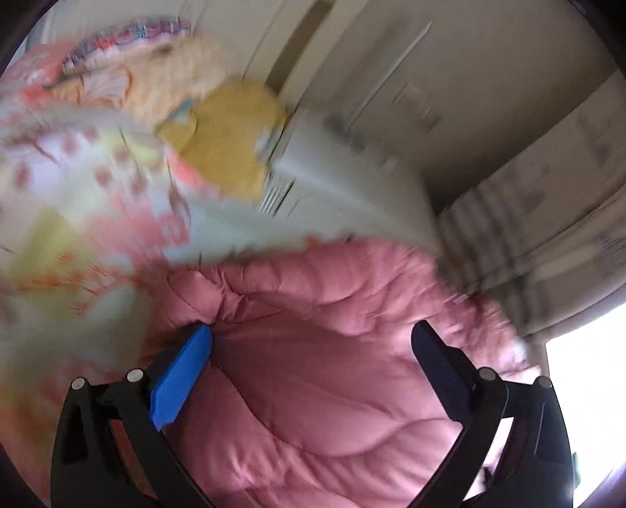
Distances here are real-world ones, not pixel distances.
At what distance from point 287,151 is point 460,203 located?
0.584 metres

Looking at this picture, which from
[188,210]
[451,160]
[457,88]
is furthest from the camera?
[451,160]

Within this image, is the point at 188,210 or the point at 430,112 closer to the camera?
the point at 188,210

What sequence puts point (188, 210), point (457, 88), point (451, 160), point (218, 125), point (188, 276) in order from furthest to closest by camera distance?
point (451, 160), point (457, 88), point (218, 125), point (188, 210), point (188, 276)

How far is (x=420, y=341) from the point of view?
100mm

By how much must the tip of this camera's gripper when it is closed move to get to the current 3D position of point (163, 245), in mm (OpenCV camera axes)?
(-97, -43, 6)

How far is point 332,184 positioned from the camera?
1.739 feet

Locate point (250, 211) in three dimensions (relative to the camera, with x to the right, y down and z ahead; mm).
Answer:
(-49, -37, 186)

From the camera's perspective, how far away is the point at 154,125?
14.05 inches

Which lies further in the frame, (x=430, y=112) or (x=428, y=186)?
(x=428, y=186)

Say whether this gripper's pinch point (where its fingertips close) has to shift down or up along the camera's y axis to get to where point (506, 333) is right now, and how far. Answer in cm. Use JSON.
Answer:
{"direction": "down", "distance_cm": 8.6}

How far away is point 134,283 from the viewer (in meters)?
0.116

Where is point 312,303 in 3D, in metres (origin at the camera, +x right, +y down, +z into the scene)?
(0.000, 0.027, 0.146)

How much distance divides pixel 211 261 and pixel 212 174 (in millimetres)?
348

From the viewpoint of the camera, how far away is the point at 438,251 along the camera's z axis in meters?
0.654

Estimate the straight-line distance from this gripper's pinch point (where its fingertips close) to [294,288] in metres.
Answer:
0.023

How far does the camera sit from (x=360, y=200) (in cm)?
55.4

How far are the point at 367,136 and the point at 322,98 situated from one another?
0.698 feet

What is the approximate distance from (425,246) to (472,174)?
51.5cm

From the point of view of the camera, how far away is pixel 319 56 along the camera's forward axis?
1.771ft

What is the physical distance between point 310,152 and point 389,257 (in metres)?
0.439

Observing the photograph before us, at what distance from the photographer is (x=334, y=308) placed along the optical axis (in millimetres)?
152

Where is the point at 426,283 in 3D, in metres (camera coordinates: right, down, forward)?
(0.115, 0.025, 0.224)

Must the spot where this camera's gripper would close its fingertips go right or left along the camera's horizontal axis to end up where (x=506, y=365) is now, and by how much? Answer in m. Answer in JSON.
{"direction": "right", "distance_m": 0.306}

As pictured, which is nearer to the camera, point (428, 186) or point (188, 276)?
point (188, 276)

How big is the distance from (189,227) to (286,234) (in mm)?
78

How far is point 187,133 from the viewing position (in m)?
0.422
